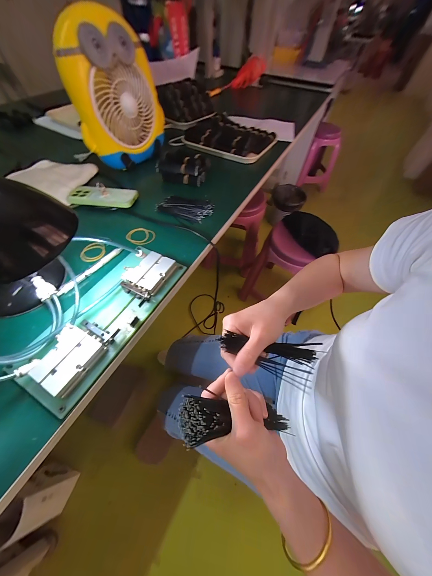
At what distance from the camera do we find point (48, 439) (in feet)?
0.78

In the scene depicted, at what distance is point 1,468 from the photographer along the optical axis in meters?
0.22

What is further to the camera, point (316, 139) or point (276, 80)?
point (316, 139)

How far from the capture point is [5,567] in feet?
1.75

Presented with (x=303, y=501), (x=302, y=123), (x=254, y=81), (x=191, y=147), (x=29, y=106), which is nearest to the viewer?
(x=303, y=501)

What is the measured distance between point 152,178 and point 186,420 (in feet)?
2.24

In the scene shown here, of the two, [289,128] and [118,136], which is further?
[289,128]

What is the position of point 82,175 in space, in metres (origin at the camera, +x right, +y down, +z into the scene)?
(-0.362, -0.304, 0.533)

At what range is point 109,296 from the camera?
33.5cm

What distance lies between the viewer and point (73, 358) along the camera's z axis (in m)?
0.26

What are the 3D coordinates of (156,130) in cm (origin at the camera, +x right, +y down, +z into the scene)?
(-18.3, -48.3, 60.1)

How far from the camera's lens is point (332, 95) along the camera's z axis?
120.0 cm

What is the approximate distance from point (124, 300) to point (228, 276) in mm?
1005

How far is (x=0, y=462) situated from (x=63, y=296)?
0.22 meters

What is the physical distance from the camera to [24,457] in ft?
0.75

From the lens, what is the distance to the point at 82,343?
0.28 metres

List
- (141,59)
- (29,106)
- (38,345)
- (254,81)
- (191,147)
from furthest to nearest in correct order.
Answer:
1. (254,81)
2. (29,106)
3. (191,147)
4. (141,59)
5. (38,345)

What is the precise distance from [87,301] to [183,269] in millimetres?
176

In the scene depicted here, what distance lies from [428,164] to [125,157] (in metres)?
2.65

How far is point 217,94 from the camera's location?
1.06 meters

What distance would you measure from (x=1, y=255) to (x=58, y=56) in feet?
1.64

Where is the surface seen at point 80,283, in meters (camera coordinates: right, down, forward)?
(-0.252, -0.008, 0.364)

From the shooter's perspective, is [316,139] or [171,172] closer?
[171,172]
